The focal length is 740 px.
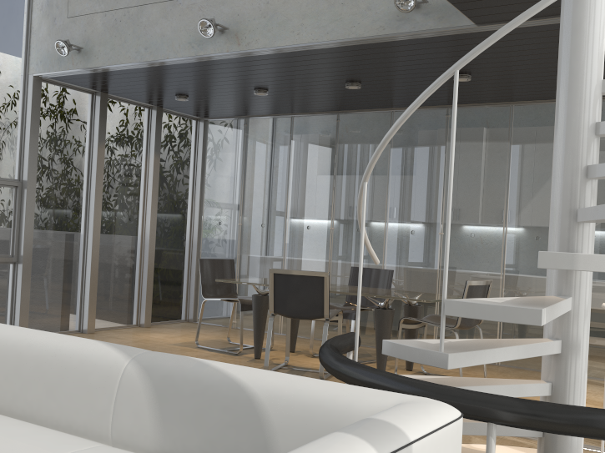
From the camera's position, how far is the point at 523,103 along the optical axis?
7595mm

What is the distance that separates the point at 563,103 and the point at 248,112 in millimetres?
5944

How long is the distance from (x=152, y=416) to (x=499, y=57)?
4317mm

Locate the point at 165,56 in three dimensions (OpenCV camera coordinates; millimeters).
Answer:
(-1204, -1496, 6480)

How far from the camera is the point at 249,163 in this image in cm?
932

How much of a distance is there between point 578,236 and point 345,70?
11.7 ft

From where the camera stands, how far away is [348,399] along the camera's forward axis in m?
2.37

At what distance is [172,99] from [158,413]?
6216 millimetres

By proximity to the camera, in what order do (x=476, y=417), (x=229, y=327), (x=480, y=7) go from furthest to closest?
(x=229, y=327) → (x=480, y=7) → (x=476, y=417)

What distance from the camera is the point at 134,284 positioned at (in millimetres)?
8908

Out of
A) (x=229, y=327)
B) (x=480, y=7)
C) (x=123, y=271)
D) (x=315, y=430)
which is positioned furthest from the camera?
(x=123, y=271)

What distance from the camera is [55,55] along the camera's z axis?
723 centimetres

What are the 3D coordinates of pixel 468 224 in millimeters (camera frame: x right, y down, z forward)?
(1743, -17, 7848)

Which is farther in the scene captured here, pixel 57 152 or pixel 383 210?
pixel 383 210

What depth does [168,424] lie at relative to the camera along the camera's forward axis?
2.64m

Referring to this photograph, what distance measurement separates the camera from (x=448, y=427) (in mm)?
2173

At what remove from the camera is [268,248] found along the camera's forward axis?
361 inches

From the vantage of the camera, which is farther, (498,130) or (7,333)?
(498,130)

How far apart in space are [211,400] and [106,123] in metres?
6.25

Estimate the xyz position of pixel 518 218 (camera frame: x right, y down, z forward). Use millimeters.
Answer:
(2193, -75, 7600)

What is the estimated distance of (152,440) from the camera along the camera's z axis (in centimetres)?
267

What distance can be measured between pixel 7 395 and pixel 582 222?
2644 millimetres

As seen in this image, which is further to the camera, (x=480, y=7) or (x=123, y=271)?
(x=123, y=271)
